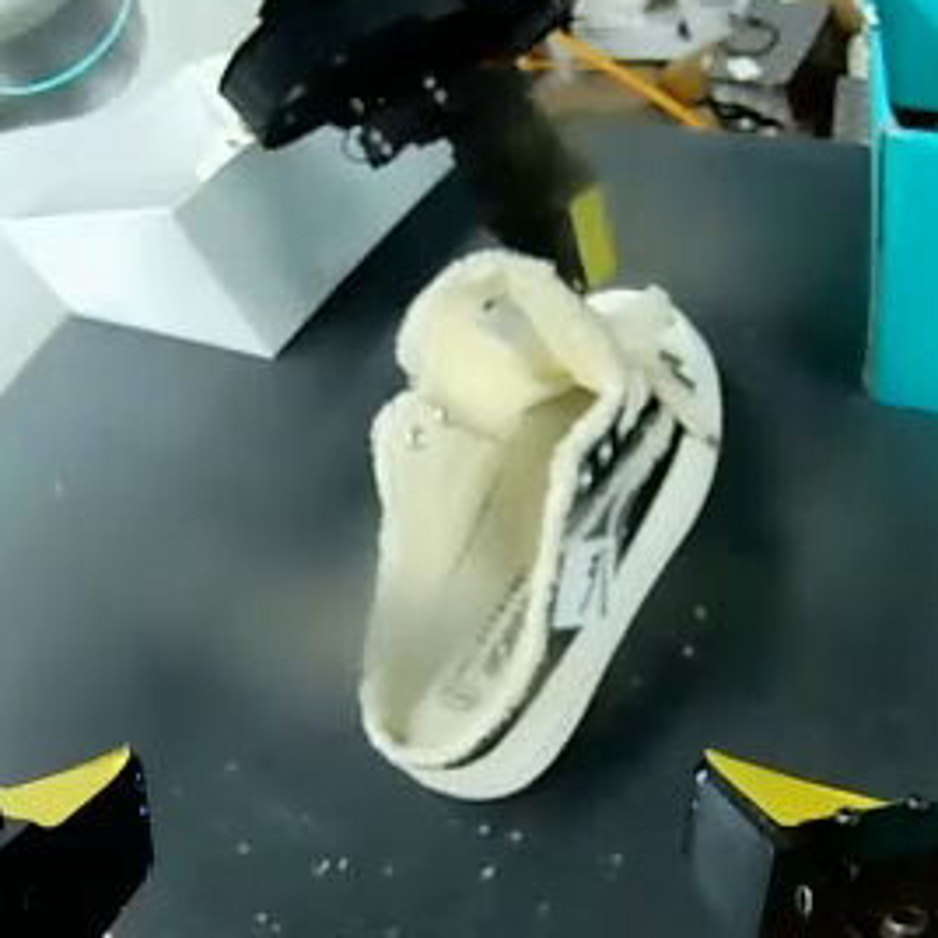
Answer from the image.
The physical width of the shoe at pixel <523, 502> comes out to 13 cm.
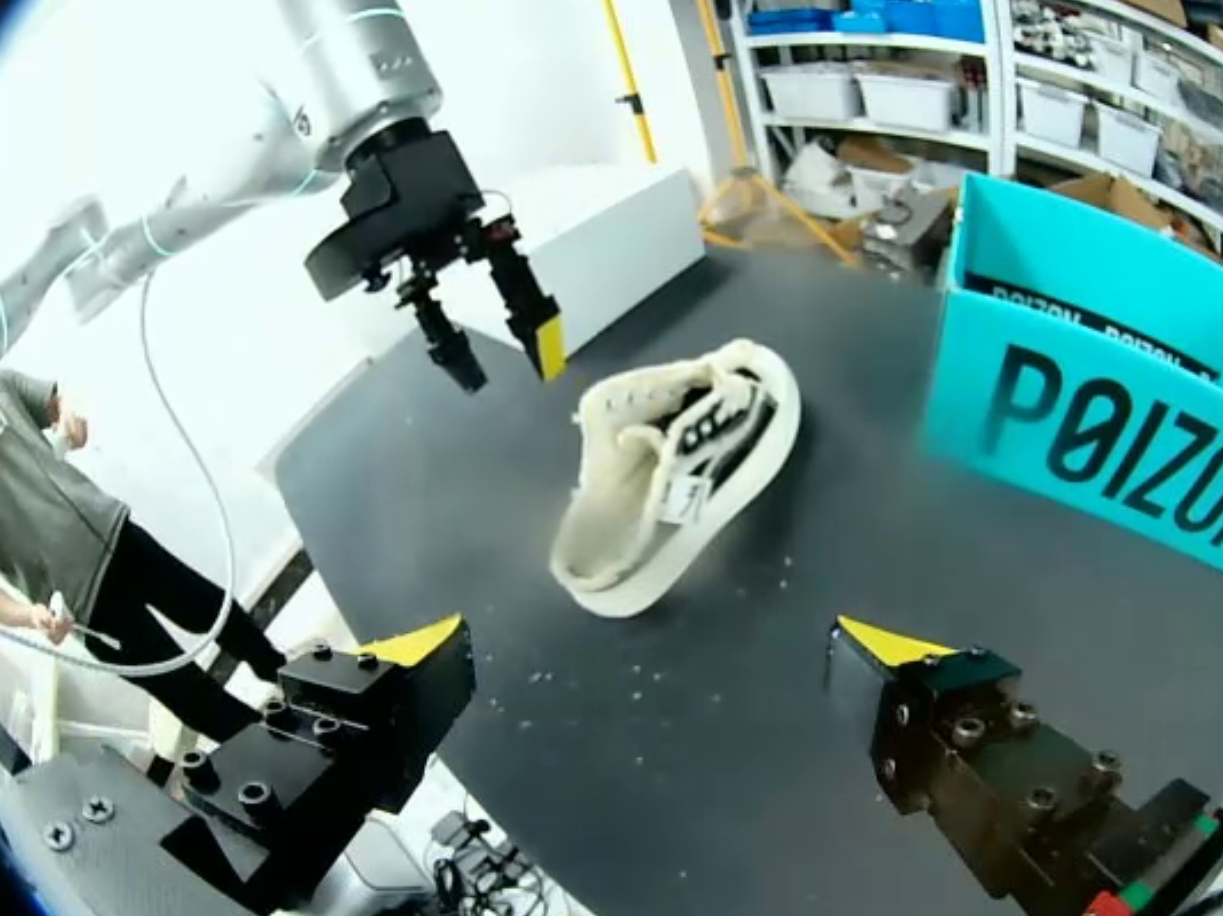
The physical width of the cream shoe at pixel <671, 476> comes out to 13 cm.
